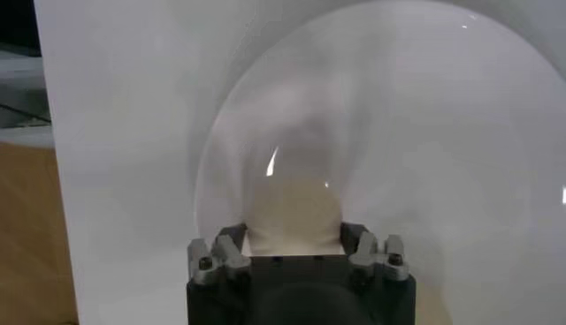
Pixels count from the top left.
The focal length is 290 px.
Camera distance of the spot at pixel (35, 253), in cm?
About 99.2 cm.
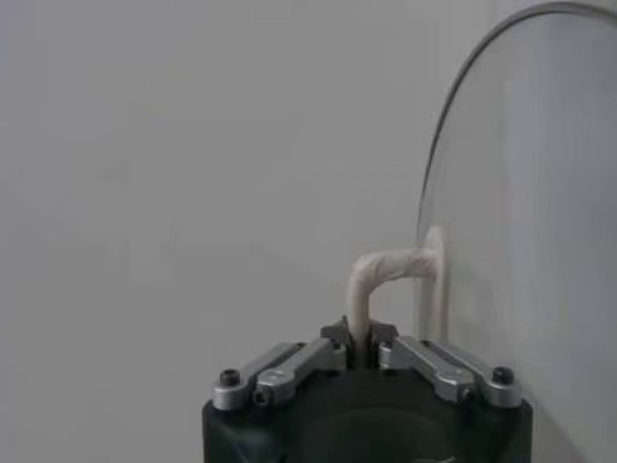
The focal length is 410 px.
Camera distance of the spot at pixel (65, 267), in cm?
About 60.2 cm.
